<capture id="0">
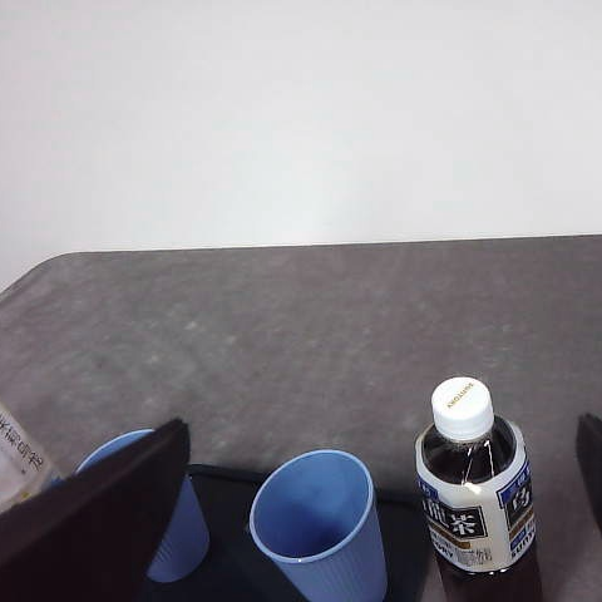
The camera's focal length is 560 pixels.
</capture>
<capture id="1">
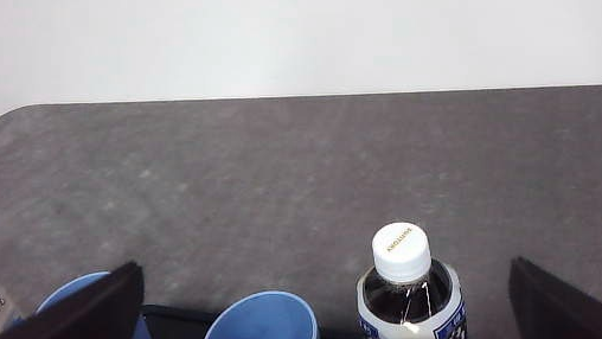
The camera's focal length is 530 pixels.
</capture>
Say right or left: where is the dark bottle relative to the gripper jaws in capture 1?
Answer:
right
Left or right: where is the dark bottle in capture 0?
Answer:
right
